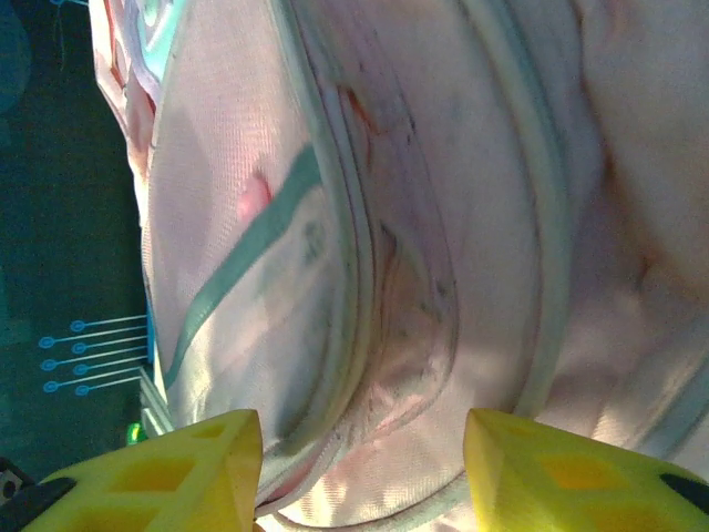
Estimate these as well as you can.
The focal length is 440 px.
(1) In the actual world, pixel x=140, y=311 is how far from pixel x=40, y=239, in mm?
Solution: Approx. 176 mm.
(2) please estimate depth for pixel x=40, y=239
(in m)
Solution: Approx. 0.572 m.
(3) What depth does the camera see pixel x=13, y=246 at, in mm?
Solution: Approx. 555 mm.
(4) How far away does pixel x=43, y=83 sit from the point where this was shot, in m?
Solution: Approx. 0.524 m.
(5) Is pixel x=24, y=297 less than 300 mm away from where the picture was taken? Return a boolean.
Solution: False
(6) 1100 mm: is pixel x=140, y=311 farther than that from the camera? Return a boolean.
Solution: False
